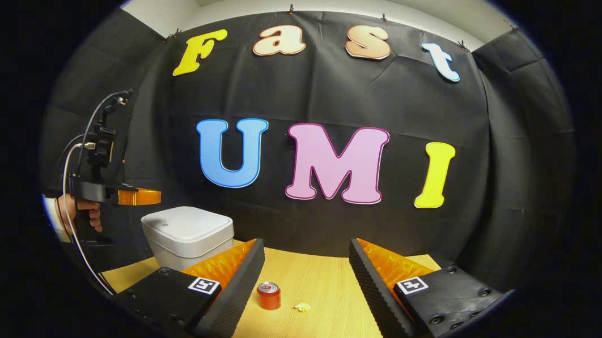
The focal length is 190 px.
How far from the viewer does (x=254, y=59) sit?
23.31 inches

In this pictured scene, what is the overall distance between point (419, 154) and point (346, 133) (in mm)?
288

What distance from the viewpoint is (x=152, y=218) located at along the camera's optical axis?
1.012 feet

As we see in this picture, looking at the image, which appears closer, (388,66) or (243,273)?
(243,273)

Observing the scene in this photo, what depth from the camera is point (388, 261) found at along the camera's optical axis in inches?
3.88

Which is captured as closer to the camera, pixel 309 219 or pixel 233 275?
pixel 233 275

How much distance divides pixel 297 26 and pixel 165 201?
3.442 ft

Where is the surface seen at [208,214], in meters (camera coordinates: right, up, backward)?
(-0.244, -0.139, -0.421)

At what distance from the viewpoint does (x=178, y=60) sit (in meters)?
0.61

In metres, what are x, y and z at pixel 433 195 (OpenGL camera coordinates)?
(0.515, -0.120, -0.565)

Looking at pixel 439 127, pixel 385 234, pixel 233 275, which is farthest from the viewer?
pixel 385 234

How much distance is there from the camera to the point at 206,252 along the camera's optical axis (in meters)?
0.31

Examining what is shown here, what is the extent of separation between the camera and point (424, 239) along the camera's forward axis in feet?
1.96

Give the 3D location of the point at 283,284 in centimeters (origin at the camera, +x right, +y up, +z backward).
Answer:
(-5.8, -44.0, -49.2)

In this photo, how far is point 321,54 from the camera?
570 mm

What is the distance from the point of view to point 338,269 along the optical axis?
58.7 centimetres

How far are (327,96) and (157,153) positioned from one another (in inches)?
32.63

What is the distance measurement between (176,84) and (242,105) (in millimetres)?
442

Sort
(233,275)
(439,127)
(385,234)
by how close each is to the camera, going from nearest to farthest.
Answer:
(233,275) → (439,127) → (385,234)

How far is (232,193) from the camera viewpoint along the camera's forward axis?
0.68 meters

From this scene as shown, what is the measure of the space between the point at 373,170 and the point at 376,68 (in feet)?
1.44

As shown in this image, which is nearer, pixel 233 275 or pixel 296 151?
pixel 233 275

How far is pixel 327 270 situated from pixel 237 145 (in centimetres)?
63.4
